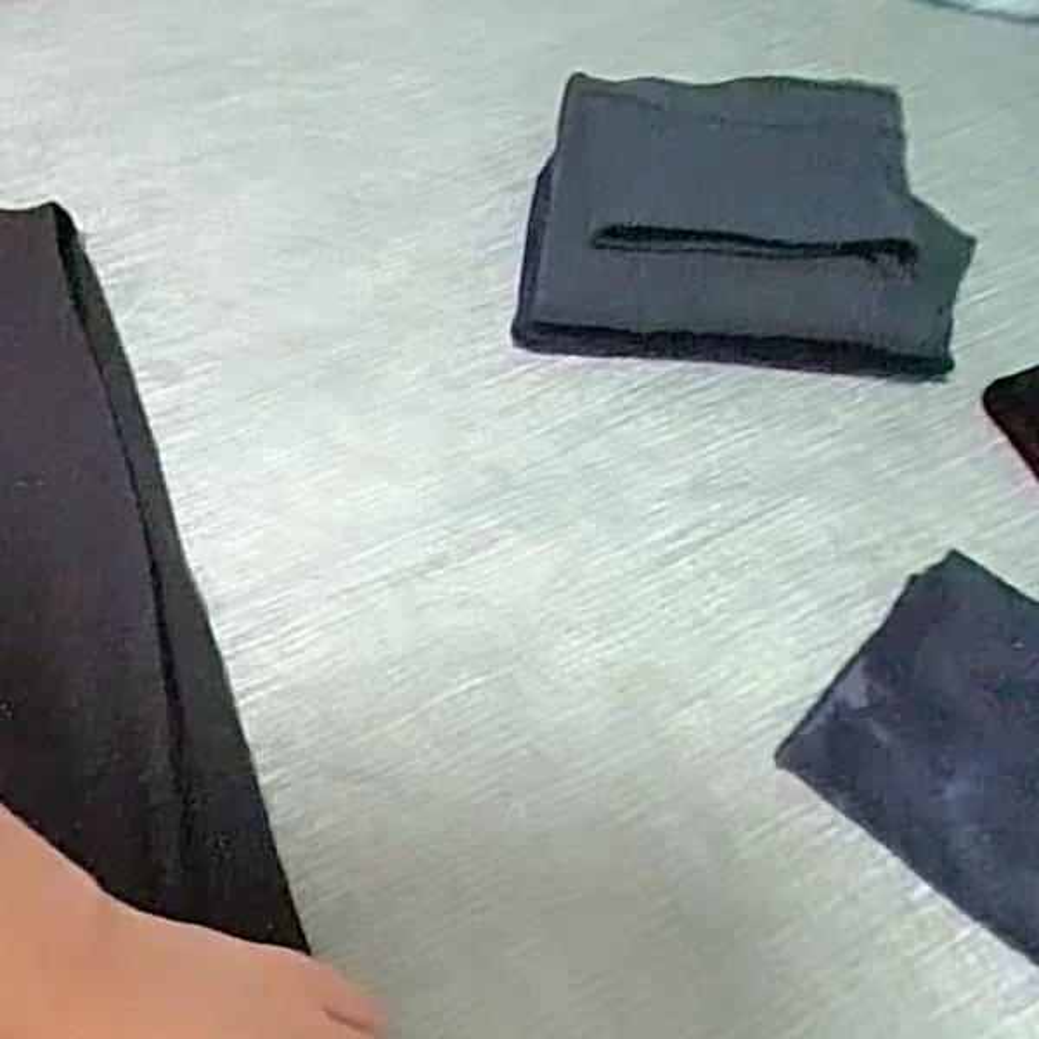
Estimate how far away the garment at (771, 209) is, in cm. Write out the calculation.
Opposite edges: (527, 215), (974, 247)
Real span ≈ 23.6 cm
Apparent span = sqrt((974 - 527)^2 + (247 - 215)^2) = 448 px
Focal length ≈ 1050 px
Depth = focal length * real span / apparent span = 1050 * 23.6 / 448 = 55.3 cm
